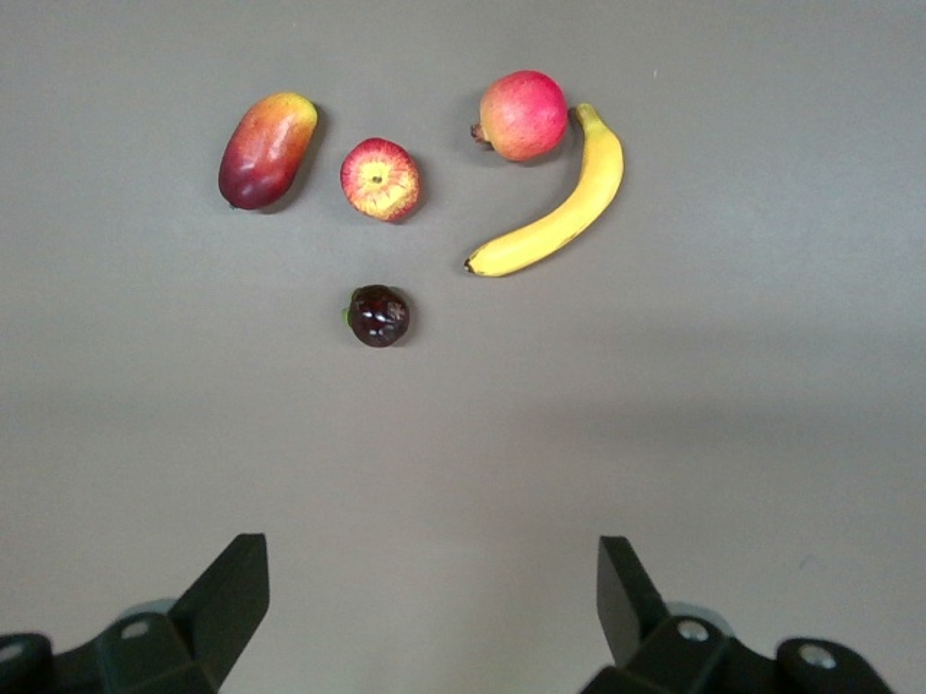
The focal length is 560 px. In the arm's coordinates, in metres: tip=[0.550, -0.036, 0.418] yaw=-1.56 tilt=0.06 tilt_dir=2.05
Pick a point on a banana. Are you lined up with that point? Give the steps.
Banana: at (569, 206)
Spot straight below the gripper: (481, 365)
Offset right in the image ≈ 0.086 m
Offset up in the image ≈ 0.154 m
Image right, in the arm's axes = (cos(yaw), sin(yaw)) = (cos(-1.56), sin(-1.56)) = (0.011, -1.000)
Image up, in the arm's axes = (-sin(yaw), cos(yaw)) = (1.000, 0.011)
Move = offset right × image right + offset up × image up = 0.086 × (0.011, -1.000) + 0.154 × (1.000, 0.011) = (0.155, -0.084) m
Target = tip + move = (0.550, -0.036) + (0.155, -0.084) = (0.705, -0.120) m
Length of the move = √(0.155² + (-0.084)²) = 0.176 m
Lined up (within 0.02 m)? 0.176 ≥ 0.02, so no
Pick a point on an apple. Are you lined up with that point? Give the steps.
Apple: at (379, 180)
Spot straight below the gripper: (481, 365)
Offset right in the image ≈ -0.085 m
Offset up in the image ≈ 0.177 m
Image right, in the arm's axes = (cos(yaw), sin(yaw)) = (cos(-1.56), sin(-1.56)) = (0.011, -1.000)
Image up, in the arm's axes = (-sin(yaw), cos(yaw)) = (1.000, 0.011)
Move = offset right × image right + offset up × image up = -0.085 × (0.011, -1.000) + 0.177 × (1.000, 0.011) = (0.176, 0.087) m
Target = tip + move = (0.550, -0.036) + (0.176, 0.087) = (0.726, 0.051) m
Length of the move = √(0.176² + 0.087²) = 0.196 m
Lined up (within 0.02 m)? 0.196 ≥ 0.02, so no
